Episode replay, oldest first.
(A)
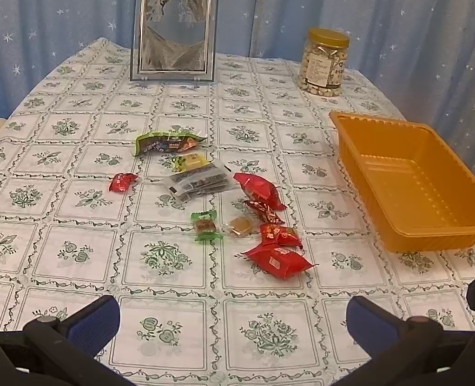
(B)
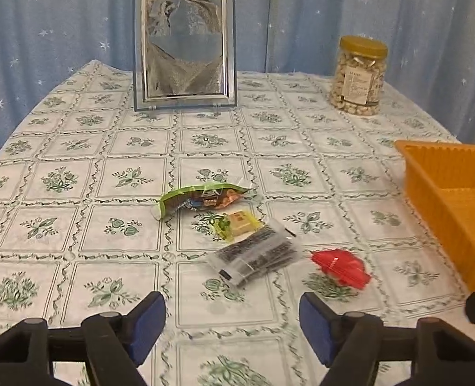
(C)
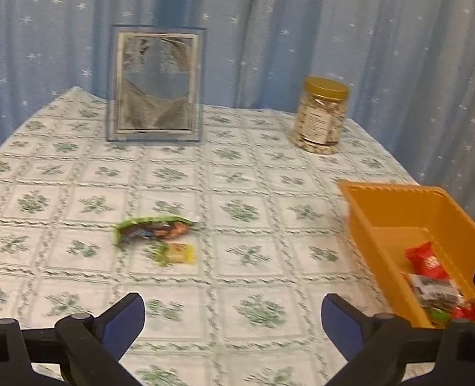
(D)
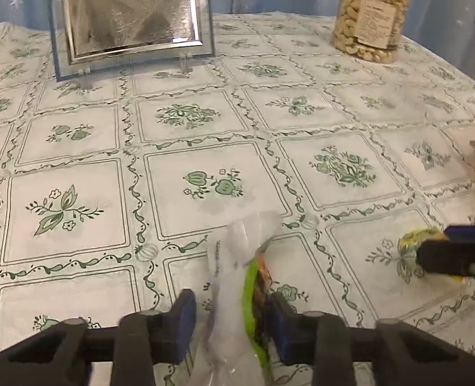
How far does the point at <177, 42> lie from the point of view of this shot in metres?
Depth: 0.346 m.

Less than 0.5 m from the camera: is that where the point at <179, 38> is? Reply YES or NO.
YES

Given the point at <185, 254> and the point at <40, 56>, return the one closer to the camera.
The point at <185, 254> is in front.

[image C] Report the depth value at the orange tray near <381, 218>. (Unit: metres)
It's 0.499 m away.

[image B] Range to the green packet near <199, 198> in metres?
Estimated at 0.367 m.

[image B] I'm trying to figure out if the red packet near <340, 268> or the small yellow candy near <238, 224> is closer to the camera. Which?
the red packet

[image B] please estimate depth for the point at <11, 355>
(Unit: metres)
Close to 0.071 m.

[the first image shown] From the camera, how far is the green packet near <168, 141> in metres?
0.491 m.

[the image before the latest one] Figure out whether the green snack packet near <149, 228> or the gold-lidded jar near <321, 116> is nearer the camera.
It looks like the green snack packet is nearer.

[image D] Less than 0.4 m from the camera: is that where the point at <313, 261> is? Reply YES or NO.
YES

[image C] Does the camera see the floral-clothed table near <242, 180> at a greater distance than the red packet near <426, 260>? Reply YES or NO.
YES

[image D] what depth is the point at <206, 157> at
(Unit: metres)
The depth is 0.249 m.

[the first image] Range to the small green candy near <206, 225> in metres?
That's 0.384 m.

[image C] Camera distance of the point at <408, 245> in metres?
The camera is 0.478 m from the point at <408, 245>.

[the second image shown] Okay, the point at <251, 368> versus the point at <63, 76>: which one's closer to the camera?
The point at <251, 368>.

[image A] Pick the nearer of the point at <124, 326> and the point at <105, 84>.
the point at <124, 326>

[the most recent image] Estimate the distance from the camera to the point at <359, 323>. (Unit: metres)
0.166 m.

